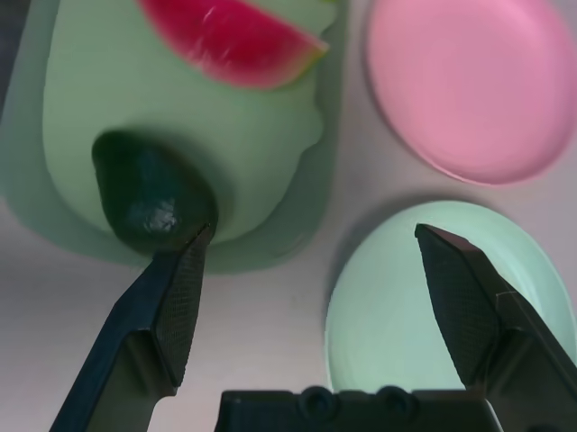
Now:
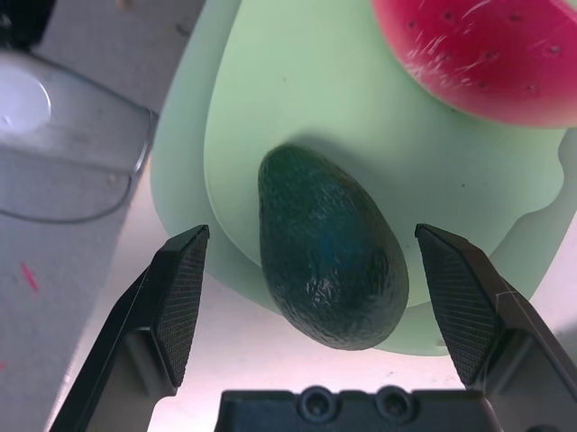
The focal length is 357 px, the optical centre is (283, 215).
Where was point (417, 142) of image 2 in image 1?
[218, 112]
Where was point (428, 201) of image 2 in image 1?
[234, 152]
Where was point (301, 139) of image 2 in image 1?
[126, 123]
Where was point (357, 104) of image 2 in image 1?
[166, 91]
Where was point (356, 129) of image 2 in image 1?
[169, 109]
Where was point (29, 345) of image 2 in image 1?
out of view
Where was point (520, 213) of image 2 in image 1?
[301, 149]
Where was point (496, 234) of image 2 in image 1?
[288, 167]
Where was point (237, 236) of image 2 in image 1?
[85, 208]
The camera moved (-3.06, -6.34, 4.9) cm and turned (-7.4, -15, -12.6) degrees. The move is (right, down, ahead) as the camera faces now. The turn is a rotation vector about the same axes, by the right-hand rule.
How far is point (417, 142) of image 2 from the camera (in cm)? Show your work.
Same point in image 1: (218, 112)
Lens distortion: small
Without the rotation = (218, 112) rotated by (7.4, 15, 12.6) degrees = (341, 59)
Shift in y = 59 - 142 = -83 px
Pixels from centre = 59 - 215 = -156 px
Depth = (focal length * move down - pixels from centre * move ahead) / shift = (357 * (-6.34) - (-156) * 4.9) / (-83) = (-2263.38 - (-764.4)) / (-83) = -1498.98 / (-83) = 18.1 cm
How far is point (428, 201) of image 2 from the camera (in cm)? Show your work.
Same point in image 1: (234, 152)
Lens distortion: small
Without the rotation = (234, 152) rotated by (7.4, 15, 12.6) degrees = (348, 104)
Shift in y = 104 - 201 = -97 px
Pixels from centre = 104 - 215 = -111 px
Depth = (focal length * move down - pixels from centre * move ahead) / shift = (357 * (-6.34) - (-111) * 4.9) / (-97) = (-2263.38 - (-543.9)) / (-97) = -1719.48 / (-97) = 17.7 cm
